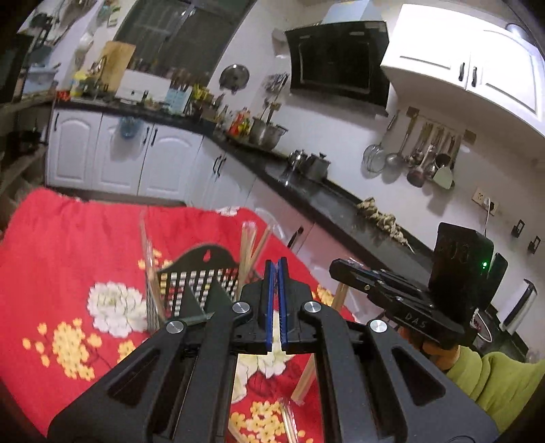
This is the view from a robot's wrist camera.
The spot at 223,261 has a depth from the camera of 30.0 cm.
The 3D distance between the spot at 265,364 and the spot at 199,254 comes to 21.8 cm.
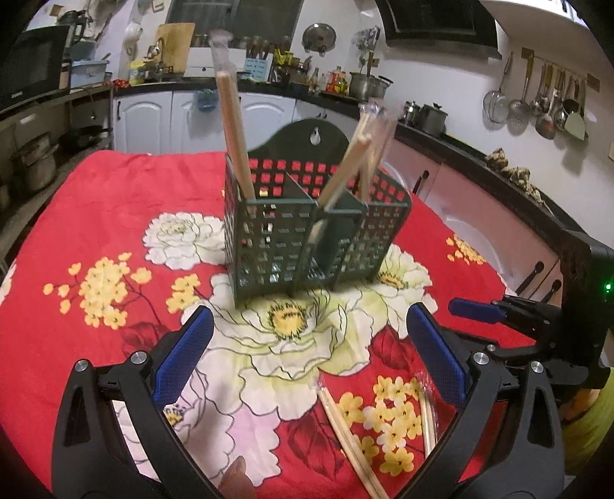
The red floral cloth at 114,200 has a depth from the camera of 27.4 cm.
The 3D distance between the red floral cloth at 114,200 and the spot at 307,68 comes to 199.3 cm.
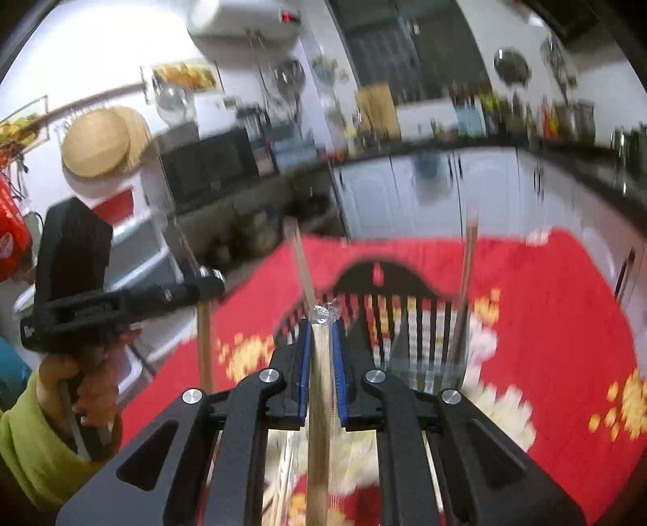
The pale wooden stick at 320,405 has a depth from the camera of 8.9 cm.
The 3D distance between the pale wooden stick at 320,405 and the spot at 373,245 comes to 55.3 cm.
